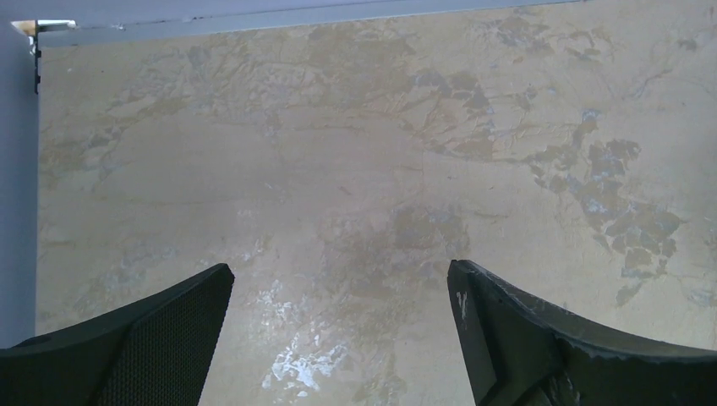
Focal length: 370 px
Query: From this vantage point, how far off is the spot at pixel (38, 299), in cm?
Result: I'd estimate 32.0 cm.
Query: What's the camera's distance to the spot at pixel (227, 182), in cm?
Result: Depth: 35.2 cm.
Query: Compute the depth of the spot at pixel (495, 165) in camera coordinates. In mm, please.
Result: It's 373 mm away.
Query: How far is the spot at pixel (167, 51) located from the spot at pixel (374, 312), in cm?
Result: Straight line: 33.8 cm.
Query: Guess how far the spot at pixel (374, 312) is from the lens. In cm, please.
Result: 33.6 cm, roughly.
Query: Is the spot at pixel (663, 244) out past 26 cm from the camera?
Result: yes
